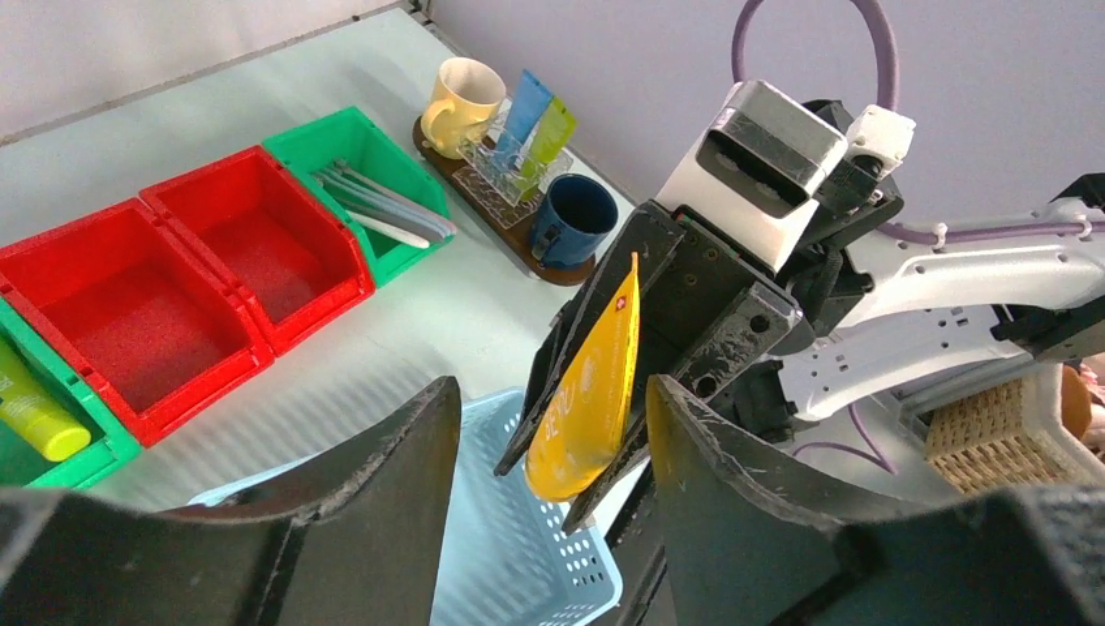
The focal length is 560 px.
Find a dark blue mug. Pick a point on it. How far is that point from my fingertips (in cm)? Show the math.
Where the fingertips would meet: at (550, 385), depth ≈ 14.9 cm
Dark blue mug: at (570, 201), depth ≈ 68.7 cm
Ahead = object depth − fingertip depth = 68.7 − 14.9 = 53.8 cm
Right of the fingertips ≈ 1.8 cm
Down from the fingertips ≈ -15.6 cm
Distance = √(ahead² + right² + down²) = √(53.8² + 1.8² + (-15.6)²) = 56.0 cm
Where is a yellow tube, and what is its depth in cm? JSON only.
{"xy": [33, 414], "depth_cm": 40.6}
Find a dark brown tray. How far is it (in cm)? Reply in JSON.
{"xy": [489, 205], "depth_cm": 70.4}
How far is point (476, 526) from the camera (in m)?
0.54
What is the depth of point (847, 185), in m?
0.20
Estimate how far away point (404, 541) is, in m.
0.09
